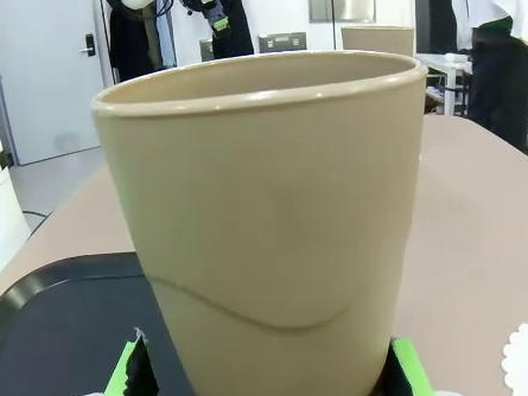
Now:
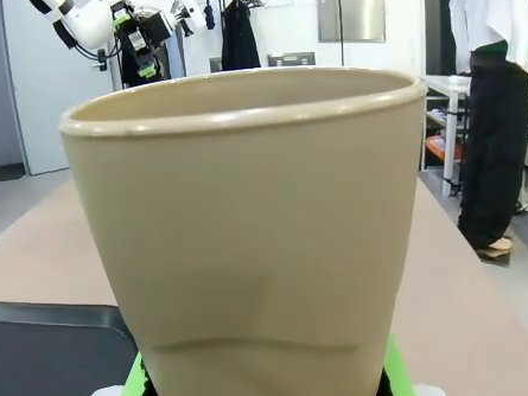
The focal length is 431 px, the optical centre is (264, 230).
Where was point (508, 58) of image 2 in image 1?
[513, 34]
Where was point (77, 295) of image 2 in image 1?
hidden
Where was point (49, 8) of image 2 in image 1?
out of view
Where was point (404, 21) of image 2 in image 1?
[393, 2]
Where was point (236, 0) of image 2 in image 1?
out of view
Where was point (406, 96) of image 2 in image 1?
on the gripper
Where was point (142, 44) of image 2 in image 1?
out of view
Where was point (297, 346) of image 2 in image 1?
moved
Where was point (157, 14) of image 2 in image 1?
out of view
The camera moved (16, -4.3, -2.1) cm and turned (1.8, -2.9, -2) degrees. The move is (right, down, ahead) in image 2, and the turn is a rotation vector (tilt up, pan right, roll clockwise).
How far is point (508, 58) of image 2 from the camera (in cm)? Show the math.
Same point in image 1: (513, 34)
Lens distortion: too large to triangulate
Estimated depth ≈ 149.2 cm
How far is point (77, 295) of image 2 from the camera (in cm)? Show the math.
Same point in image 1: hidden, so can't triangulate
Estimated depth ≈ 37.8 cm
